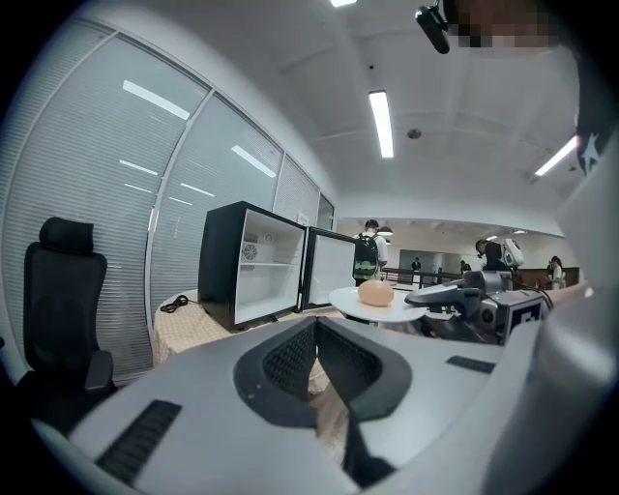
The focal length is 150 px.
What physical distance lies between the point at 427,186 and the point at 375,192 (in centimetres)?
117.1

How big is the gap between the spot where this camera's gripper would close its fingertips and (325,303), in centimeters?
73.6

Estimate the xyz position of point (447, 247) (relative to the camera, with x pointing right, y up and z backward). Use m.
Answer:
(3.610, -0.005, -3.058)

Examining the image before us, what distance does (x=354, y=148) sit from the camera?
8.818 ft

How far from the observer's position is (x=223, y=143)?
3.348 feet

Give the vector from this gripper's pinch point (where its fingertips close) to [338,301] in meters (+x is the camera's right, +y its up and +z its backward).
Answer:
(0.035, -0.033, -0.112)

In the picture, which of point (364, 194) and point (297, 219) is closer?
point (297, 219)

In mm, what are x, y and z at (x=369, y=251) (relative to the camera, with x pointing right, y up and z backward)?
(639, -55, -1526)

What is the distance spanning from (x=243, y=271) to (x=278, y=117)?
198.5cm

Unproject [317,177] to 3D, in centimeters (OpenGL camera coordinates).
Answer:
(12.3, 130.2, -258.2)

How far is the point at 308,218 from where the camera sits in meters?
2.418

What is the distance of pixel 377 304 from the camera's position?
0.701ft

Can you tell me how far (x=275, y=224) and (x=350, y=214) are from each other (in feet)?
9.926

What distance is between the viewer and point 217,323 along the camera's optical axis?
502 millimetres

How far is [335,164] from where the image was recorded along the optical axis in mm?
3221

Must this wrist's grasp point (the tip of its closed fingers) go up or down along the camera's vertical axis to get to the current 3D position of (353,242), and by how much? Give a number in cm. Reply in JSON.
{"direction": "up", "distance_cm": 8.6}

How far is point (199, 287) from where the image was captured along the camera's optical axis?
0.608 metres

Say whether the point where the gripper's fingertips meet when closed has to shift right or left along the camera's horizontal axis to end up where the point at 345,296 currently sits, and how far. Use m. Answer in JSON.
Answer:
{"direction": "right", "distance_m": 0.055}

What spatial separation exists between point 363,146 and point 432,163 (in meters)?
1.676

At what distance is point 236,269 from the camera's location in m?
0.470

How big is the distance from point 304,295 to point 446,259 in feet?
14.002

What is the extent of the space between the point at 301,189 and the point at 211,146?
141.5cm

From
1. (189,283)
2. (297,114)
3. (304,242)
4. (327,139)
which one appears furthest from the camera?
(327,139)

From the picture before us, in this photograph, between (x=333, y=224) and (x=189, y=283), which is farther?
(x=333, y=224)

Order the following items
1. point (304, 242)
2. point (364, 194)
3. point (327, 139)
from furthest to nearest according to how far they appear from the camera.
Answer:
point (364, 194) → point (327, 139) → point (304, 242)

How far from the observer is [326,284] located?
83.2cm

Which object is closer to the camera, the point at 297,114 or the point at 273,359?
the point at 273,359
